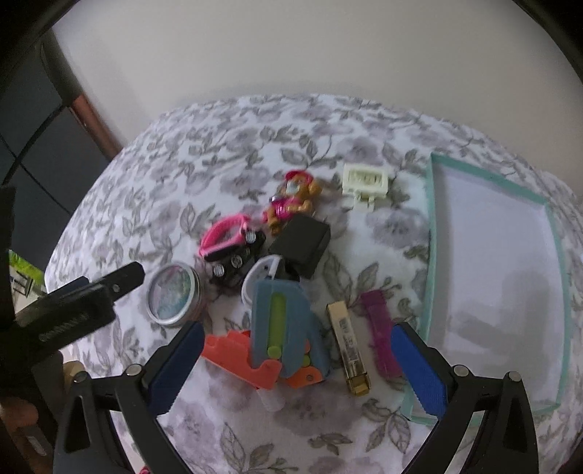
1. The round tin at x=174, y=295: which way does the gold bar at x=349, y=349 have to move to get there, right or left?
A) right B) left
B
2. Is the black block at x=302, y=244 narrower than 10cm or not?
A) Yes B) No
A
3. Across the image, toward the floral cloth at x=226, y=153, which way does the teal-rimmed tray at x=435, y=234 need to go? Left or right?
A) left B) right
A
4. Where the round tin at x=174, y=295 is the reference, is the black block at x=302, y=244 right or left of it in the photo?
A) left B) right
B
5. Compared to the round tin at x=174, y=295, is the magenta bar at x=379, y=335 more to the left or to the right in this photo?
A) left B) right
B
